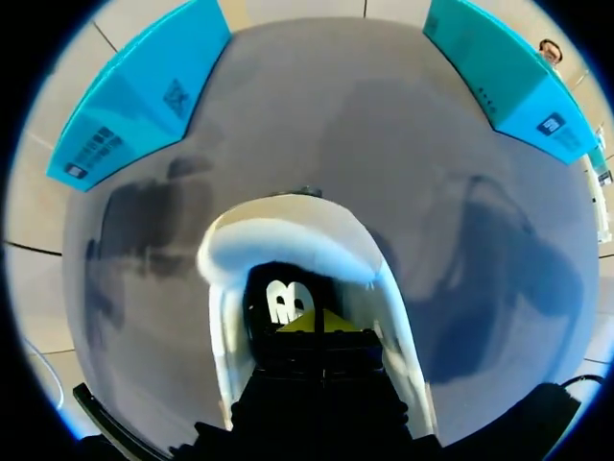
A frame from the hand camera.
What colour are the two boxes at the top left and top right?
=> Teal blue
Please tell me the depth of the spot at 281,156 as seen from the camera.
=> 173 mm
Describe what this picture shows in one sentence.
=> A fisheye view looks down past a black gripper at a pale, shoe-like item on a grey surface, with other items near the far edge.
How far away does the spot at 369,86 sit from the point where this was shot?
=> 185 mm
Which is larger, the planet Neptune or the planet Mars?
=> Neptune
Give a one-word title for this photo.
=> Workspace
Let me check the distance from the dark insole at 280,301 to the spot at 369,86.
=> 238 mm
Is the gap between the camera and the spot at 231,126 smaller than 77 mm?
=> no
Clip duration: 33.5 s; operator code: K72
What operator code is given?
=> K72
